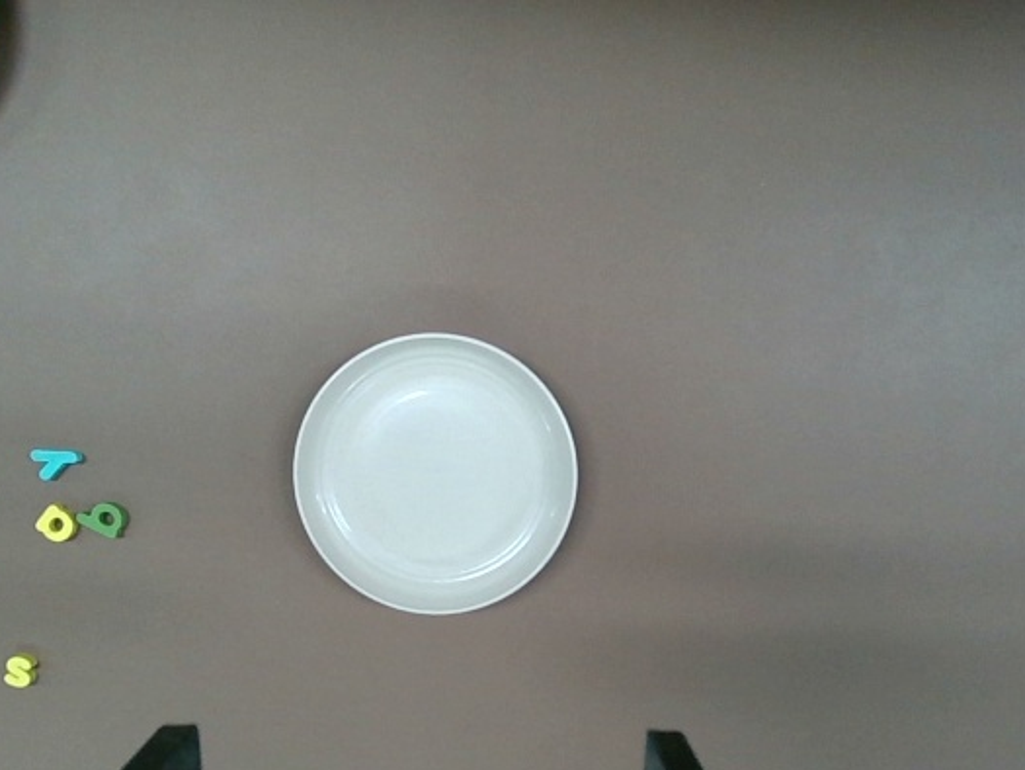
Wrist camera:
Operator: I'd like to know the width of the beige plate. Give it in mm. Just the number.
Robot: 200
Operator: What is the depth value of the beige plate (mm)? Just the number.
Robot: 547
